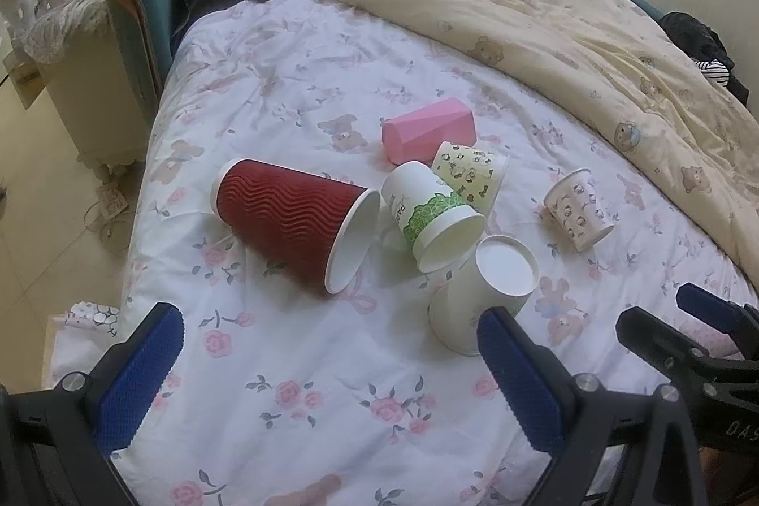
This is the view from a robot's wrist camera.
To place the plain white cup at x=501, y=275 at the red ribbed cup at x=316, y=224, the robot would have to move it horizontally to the left in the image.
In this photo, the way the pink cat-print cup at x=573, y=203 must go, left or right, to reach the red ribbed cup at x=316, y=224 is left.
